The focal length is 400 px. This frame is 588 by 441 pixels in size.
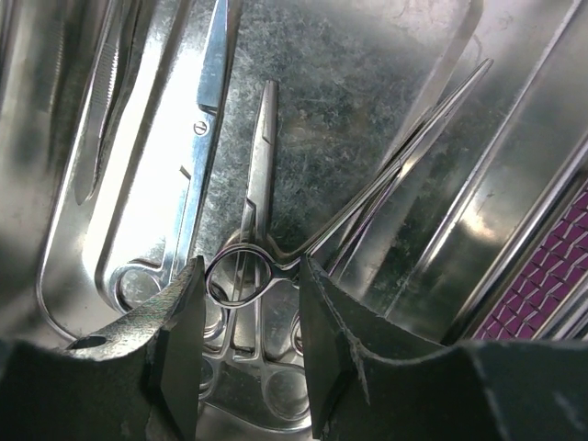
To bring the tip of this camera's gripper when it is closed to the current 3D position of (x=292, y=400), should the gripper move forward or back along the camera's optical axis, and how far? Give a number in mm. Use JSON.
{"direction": "forward", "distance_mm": 27}

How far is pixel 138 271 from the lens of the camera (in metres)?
0.17

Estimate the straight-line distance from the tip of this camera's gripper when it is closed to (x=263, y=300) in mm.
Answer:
23

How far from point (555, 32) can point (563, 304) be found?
9.0 centimetres

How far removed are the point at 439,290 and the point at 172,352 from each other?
121 mm

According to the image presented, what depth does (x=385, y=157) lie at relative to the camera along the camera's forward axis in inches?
5.86

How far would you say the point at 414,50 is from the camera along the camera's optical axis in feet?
0.45

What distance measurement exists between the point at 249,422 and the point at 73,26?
17.8 cm

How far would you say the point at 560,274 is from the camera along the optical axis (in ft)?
0.34

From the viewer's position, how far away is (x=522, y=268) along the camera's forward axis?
0.11 meters

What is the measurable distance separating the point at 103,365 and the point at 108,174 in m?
0.13

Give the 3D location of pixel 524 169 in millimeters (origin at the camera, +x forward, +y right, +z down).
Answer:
(144, 79, -18)

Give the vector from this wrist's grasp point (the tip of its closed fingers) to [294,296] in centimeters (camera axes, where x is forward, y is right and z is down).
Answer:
(1.5, 1.5, 1.4)

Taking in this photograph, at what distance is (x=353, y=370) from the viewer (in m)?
0.06

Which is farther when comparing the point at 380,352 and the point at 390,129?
the point at 390,129

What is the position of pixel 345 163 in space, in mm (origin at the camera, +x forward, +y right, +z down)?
(150, 19, -21)

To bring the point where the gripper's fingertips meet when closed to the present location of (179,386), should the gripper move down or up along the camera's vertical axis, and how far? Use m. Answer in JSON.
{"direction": "down", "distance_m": 0.017}

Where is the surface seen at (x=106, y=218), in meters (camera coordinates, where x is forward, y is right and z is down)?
(0.161, -0.080, -0.001)

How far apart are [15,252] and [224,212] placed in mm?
87

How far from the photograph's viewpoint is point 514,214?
5.91 inches

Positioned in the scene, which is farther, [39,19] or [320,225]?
[320,225]

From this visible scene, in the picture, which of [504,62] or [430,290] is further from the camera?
[430,290]

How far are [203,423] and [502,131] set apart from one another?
0.17 m

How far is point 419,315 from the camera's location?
0.541 feet

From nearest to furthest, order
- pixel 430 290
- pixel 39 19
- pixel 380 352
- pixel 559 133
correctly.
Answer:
pixel 380 352 → pixel 39 19 → pixel 559 133 → pixel 430 290

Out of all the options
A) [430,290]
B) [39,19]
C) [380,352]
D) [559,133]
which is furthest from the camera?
[430,290]

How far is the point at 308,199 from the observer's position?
0.505 feet
